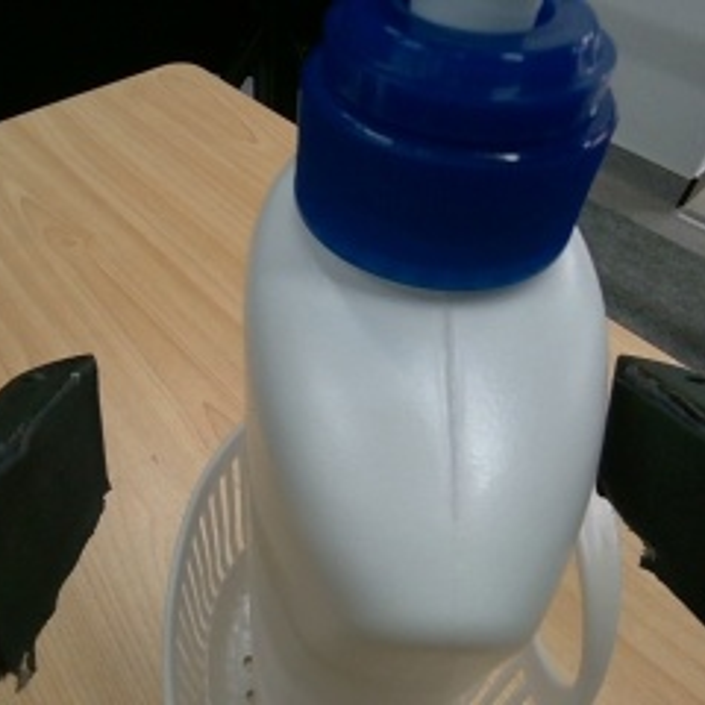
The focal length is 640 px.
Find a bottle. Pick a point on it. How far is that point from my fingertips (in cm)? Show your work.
Where the fingertips would meet: at (346, 389), depth ≈ 11.2 cm
Bottle: at (424, 453), depth ≈ 5.9 cm
Ahead = object depth - fingertip depth = 5.9 - 11.2 = -5.3 cm
Right of the fingertips ≈ 0.3 cm
Down from the fingertips ≈ 0.3 cm
Total distance = √(ahead² + right² + down²) = √((-5.3)² + 0.3² + 0.3²) = 5.3 cm
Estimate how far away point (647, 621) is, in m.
0.254
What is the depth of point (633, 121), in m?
1.383
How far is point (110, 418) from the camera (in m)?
0.314
